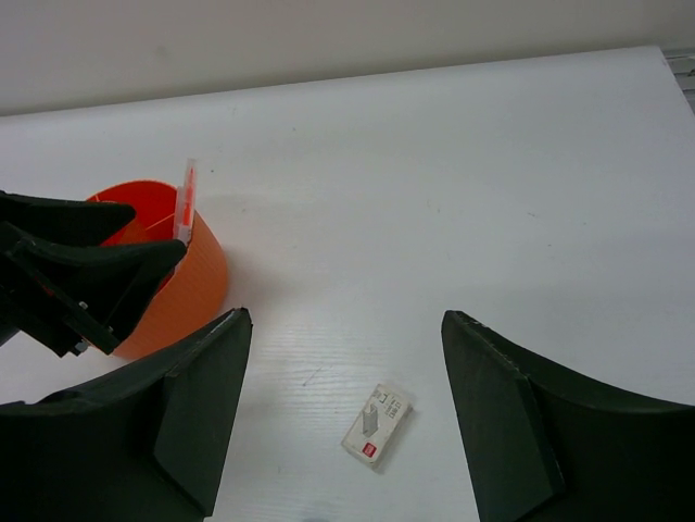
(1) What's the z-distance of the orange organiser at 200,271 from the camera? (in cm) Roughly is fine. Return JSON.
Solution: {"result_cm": 36}
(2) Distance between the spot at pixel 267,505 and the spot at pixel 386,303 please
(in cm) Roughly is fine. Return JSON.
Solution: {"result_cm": 19}
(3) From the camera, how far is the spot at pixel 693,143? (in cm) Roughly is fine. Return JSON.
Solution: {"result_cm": 42}
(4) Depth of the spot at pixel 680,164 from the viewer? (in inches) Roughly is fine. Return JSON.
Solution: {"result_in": 16}
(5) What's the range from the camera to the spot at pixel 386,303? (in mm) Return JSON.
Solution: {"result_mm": 390}
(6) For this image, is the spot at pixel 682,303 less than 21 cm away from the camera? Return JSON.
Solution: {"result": false}
